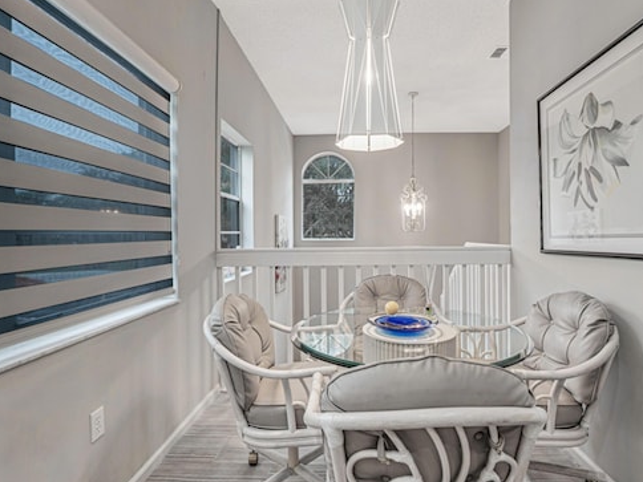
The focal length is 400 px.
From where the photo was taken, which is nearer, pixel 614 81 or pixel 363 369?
pixel 363 369

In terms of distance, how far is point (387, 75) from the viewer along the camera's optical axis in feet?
7.46

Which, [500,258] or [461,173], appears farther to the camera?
[461,173]

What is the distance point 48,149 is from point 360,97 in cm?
152

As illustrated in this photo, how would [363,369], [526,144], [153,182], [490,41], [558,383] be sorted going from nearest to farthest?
1. [363,369]
2. [558,383]
3. [153,182]
4. [526,144]
5. [490,41]

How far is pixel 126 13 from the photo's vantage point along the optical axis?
6.03 ft

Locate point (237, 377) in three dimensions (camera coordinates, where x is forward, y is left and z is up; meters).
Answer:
(1.60, 0.33, -0.53)

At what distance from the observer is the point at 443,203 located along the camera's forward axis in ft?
22.5

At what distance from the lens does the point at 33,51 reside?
1.34 m

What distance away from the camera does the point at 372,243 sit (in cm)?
687

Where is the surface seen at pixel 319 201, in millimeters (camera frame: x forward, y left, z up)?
(7025, 27, 695)

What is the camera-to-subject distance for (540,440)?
5.09 feet

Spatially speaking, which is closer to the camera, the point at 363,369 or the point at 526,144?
the point at 363,369

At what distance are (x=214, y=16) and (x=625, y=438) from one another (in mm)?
3556

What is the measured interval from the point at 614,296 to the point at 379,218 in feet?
16.9

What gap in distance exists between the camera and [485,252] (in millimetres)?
2950

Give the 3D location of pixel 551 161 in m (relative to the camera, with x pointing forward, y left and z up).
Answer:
(2.27, -1.32, 0.46)

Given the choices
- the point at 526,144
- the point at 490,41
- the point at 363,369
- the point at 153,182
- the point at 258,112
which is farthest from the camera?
the point at 258,112

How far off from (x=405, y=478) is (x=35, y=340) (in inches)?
49.0

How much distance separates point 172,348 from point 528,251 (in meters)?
2.31

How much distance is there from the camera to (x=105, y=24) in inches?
64.1

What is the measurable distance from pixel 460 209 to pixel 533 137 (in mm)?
4402

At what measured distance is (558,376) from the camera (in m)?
1.46
